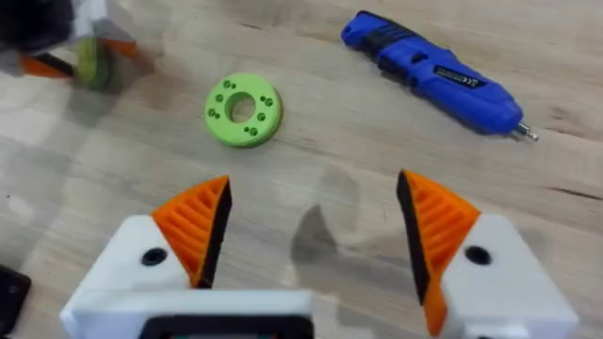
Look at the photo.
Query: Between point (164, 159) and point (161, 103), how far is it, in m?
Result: 0.075 meters
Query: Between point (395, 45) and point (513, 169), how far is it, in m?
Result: 0.181 meters
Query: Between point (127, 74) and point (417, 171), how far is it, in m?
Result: 0.390 meters
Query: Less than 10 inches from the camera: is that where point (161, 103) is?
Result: No
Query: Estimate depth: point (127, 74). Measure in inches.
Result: 18.0 inches
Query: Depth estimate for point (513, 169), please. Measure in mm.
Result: 364 millimeters
